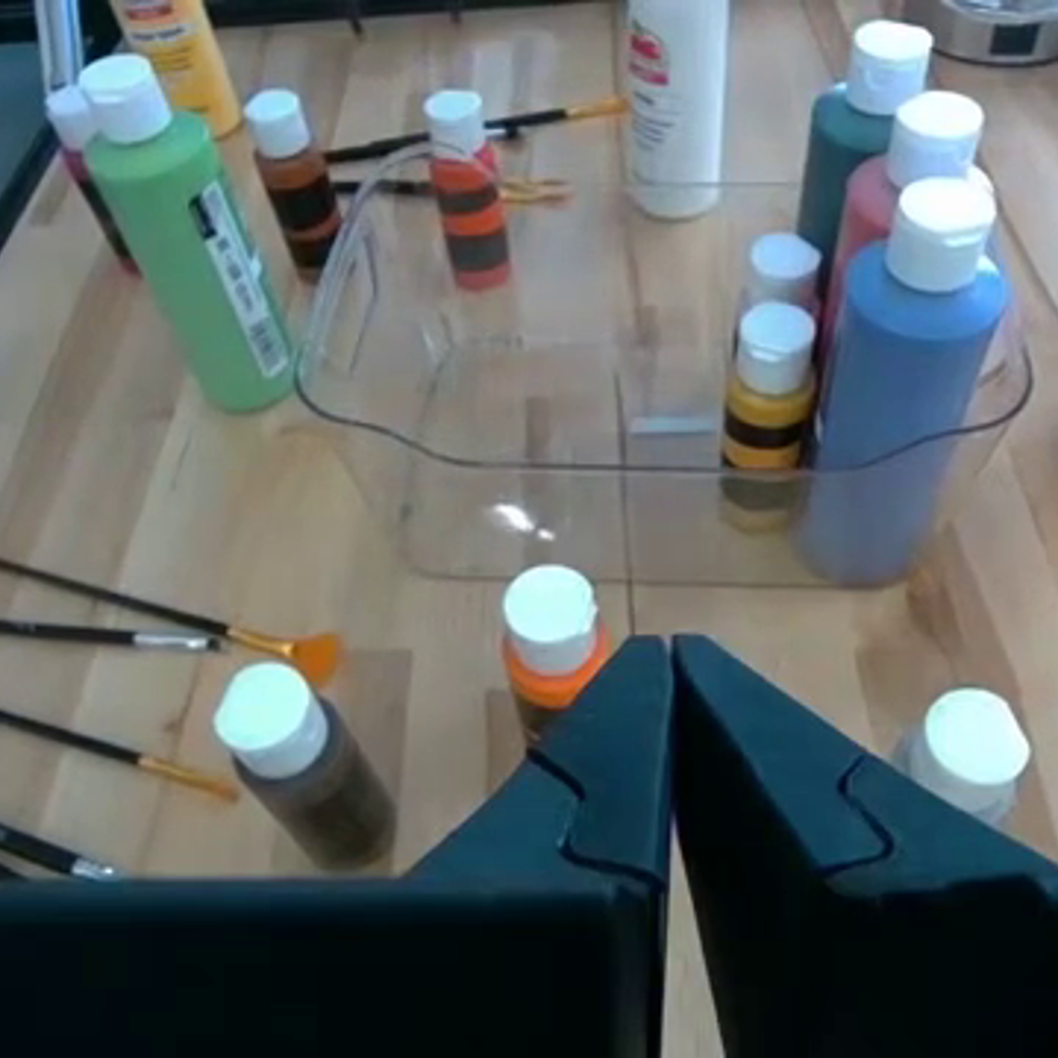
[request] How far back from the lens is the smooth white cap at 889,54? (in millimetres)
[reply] around 328mm
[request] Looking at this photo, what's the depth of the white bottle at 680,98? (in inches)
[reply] around 19.0in
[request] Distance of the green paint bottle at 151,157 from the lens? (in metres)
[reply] around 0.366m
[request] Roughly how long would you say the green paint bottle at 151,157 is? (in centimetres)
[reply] around 16.1cm
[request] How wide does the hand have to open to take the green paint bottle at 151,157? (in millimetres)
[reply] around 48mm
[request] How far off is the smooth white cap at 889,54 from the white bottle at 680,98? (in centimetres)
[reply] around 17.5cm
